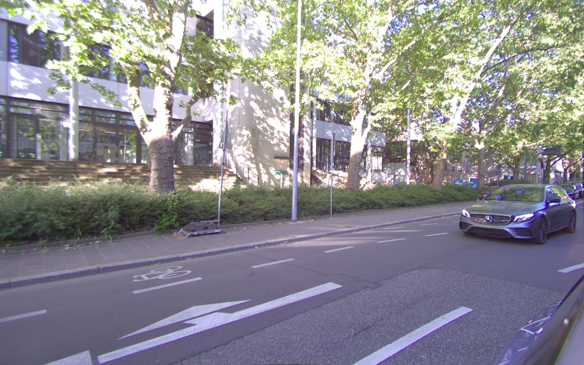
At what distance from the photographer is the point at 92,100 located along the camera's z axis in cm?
1770

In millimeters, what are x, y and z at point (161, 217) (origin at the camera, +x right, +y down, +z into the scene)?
(-3318, 984, 7923)

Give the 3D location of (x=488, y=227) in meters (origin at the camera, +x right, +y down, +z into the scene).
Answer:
(5.26, 1.21, 7.92)

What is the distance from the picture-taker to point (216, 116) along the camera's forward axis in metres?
20.5

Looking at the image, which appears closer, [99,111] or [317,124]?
[99,111]

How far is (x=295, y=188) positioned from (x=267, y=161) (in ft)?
24.1

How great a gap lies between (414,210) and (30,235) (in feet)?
46.5

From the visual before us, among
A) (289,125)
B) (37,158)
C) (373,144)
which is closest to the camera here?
(37,158)

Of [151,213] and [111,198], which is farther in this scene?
[151,213]

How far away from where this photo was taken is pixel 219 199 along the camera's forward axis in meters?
9.44

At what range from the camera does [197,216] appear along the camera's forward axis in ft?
28.1

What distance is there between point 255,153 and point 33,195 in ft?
43.6

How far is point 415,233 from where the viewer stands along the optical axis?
351 inches

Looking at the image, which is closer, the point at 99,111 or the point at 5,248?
the point at 5,248

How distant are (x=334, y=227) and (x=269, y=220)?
215cm

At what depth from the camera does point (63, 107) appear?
1750 centimetres

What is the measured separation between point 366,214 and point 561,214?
610 centimetres

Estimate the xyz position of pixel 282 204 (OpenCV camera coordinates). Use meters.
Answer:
(-0.22, 0.90, 11.09)

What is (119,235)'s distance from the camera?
7193 mm

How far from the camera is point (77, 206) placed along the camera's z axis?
6856 mm

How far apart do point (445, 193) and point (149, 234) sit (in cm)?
1733

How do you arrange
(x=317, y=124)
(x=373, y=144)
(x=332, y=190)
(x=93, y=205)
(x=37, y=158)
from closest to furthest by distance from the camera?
(x=93, y=205) → (x=332, y=190) → (x=37, y=158) → (x=317, y=124) → (x=373, y=144)

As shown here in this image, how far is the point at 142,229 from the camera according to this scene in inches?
301
